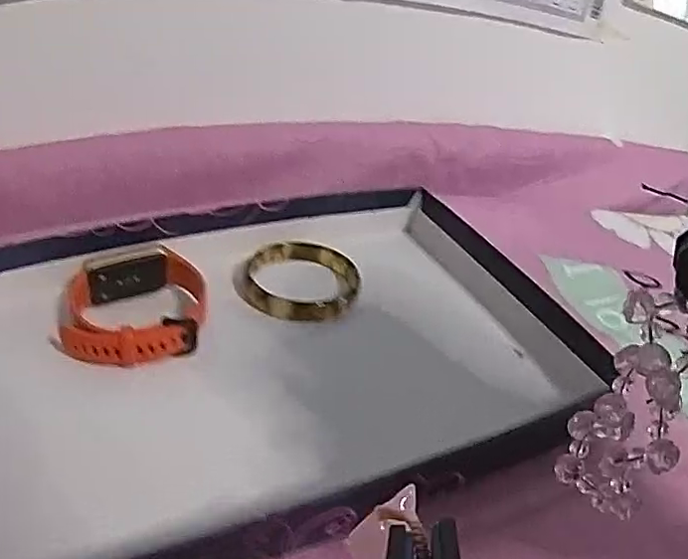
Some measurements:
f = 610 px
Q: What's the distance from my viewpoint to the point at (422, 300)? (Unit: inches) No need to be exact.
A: 13
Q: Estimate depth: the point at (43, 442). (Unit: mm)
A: 216
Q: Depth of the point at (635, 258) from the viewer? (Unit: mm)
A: 433
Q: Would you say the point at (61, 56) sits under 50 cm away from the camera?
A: yep
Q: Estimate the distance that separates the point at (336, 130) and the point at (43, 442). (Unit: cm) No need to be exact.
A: 30
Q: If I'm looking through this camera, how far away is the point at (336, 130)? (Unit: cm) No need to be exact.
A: 43
